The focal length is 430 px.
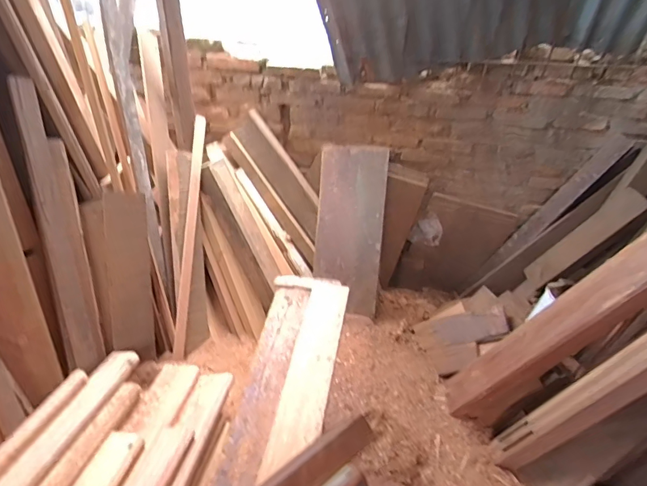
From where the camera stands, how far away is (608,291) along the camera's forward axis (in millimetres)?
1105

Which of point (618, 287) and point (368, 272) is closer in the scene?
point (618, 287)

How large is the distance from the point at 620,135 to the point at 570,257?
478mm

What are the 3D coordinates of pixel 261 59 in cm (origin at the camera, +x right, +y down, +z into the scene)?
(-23.4, -68.9, 162.5)

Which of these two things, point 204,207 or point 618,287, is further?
point 204,207

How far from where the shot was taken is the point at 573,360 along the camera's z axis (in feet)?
4.755

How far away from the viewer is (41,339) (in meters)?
1.057

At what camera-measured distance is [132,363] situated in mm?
1159

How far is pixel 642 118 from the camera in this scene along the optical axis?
1537mm

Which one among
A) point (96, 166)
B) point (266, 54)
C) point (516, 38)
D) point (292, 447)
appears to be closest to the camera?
point (292, 447)

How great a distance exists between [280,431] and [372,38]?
1.234 meters

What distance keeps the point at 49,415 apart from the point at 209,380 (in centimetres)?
38.1

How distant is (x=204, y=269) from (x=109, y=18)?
808 mm

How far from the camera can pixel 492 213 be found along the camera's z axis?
1.831 meters

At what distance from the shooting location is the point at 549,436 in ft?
4.383

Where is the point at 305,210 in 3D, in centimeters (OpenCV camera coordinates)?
(-7.6, -13.9, 182.4)

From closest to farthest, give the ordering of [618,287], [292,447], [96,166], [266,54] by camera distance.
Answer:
1. [292,447]
2. [618,287]
3. [96,166]
4. [266,54]

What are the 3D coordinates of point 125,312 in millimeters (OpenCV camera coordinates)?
(-595, 209, 1273)

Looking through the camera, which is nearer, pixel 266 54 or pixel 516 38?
pixel 516 38

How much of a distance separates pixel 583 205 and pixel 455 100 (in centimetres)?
63.8

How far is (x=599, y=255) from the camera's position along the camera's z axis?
1540 mm

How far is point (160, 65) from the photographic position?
1430 mm

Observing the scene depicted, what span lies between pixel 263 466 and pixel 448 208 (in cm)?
141.5
